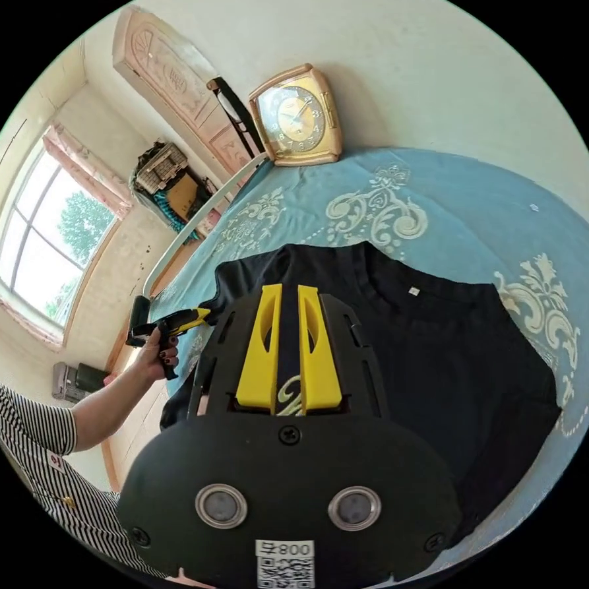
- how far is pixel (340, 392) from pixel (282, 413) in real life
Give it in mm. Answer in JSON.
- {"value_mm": 251}
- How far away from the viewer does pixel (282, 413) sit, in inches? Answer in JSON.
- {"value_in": 10}
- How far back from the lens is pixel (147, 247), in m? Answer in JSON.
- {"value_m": 2.28}
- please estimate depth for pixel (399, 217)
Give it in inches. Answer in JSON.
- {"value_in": 13}
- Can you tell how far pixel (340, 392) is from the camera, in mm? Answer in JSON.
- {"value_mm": 62}
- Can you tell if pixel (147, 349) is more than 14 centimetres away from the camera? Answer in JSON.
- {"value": true}
